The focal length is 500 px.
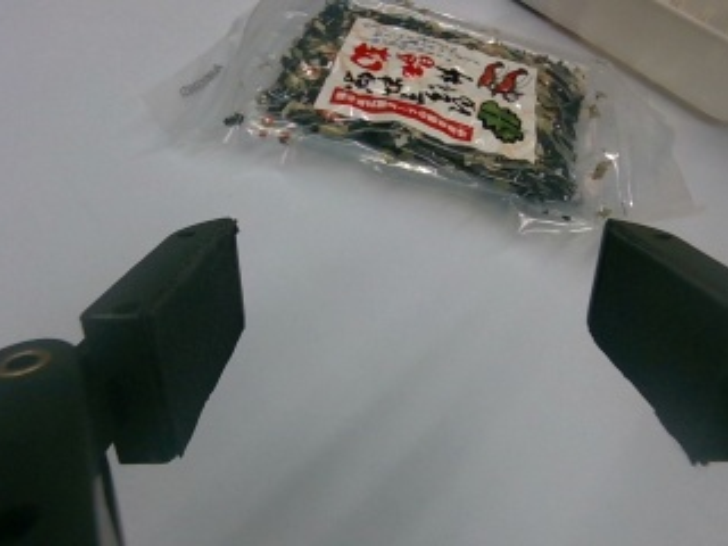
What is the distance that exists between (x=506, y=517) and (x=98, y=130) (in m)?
0.250

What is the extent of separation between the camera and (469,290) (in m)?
0.222

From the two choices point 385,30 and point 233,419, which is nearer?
point 233,419

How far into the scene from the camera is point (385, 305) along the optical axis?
0.212 meters

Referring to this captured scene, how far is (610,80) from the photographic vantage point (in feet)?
1.040

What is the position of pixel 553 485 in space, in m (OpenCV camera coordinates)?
(0.070, 0.078, 0.177)

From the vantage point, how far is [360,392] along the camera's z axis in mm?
188

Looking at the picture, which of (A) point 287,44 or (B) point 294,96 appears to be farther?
(A) point 287,44

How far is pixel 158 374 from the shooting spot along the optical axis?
0.073 m

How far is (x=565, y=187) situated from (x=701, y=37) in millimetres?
163

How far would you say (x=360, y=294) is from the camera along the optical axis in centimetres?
21.4

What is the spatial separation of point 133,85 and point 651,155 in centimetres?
30.2

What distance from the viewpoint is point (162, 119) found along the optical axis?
257 millimetres

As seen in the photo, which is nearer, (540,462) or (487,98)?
(540,462)

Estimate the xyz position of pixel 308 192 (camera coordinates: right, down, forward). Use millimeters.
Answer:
(-27, -39, 243)

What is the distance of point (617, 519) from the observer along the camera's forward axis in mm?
173

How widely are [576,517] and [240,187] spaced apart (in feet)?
0.650
